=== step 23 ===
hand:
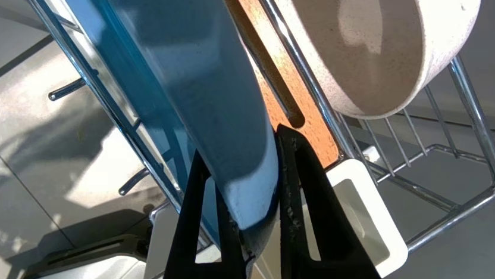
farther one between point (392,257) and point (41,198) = point (41,198)
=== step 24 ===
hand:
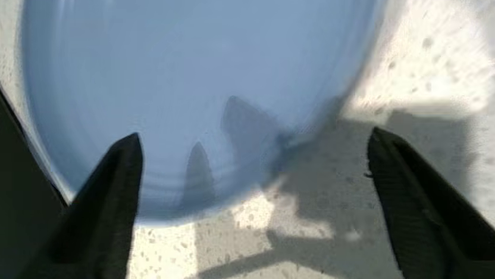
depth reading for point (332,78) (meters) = 0.155
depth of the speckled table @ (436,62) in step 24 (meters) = 0.142
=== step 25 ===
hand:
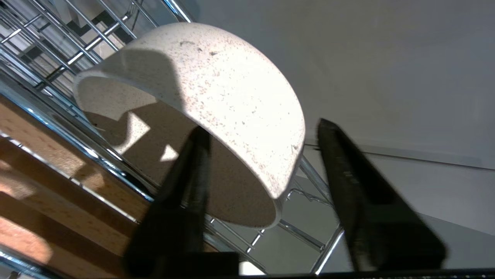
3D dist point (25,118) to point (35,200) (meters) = 0.034
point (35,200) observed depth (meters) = 0.102
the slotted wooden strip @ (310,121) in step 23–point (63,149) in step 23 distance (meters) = 0.679
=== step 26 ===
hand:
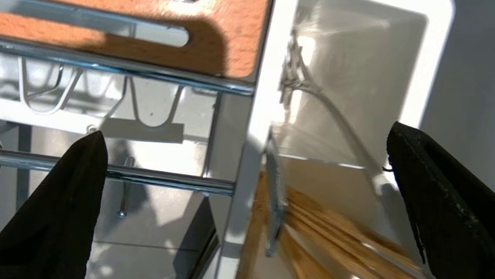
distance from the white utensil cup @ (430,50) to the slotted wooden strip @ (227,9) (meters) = 0.091
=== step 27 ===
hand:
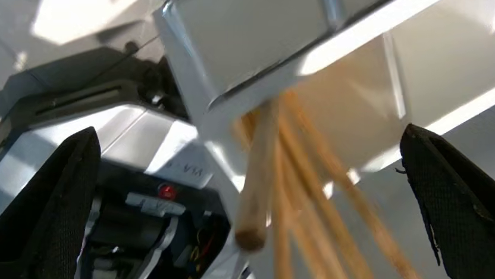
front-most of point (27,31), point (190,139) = point (190,139)
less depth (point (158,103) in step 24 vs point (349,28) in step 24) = point (349,28) in step 24
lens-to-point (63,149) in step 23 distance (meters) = 0.756
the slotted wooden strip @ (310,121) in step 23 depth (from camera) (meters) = 0.212
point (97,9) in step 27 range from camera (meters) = 0.664
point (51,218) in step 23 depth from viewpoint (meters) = 0.770
